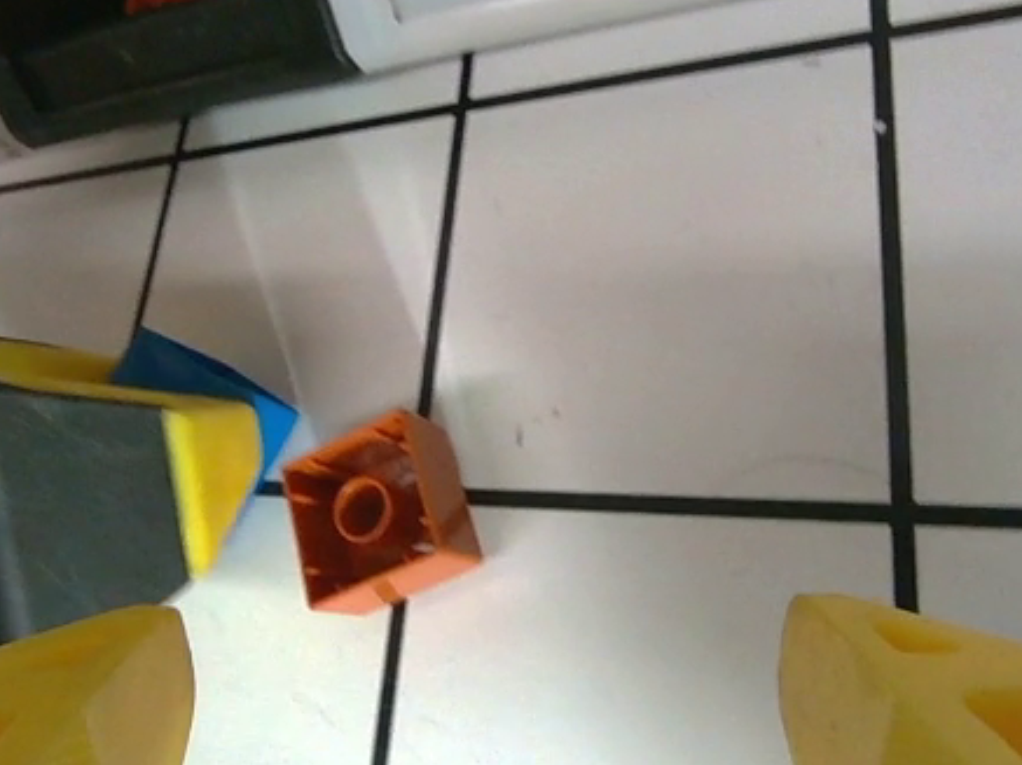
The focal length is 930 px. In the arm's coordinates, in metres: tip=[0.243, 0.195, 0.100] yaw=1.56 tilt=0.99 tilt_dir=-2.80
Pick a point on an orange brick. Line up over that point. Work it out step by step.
Orange brick: pixel (380, 511)
Spot straight below the gripper: (709, 689)
Gap right in the picture ≈ -0.059 m
Gap up in the picture ≈ 0.036 m
Picture right, in the arm's axes = (cos(yaw), sin(yaw)) = (cos(1.56), sin(1.56)) = (0.011, 1.000)
Picture up, in the arm's axes = (-sin(yaw), cos(yaw)) = (-1.000, 0.011)
Move = gap right × picture right + gap up × picture up = -0.059 × (0.011, 1.000) + 0.036 × (-1.000, 0.011) = (-0.037, -0.059) m
Goal = tip + move = (0.243, 0.195) + (-0.037, -0.059) = (0.206, 0.136) m
Distance to move = √((-0.037)² + (-0.059)²) = 0.070 m
Lined up before the move (within 0.02 m)? 0.070 ≥ 0.02, so no
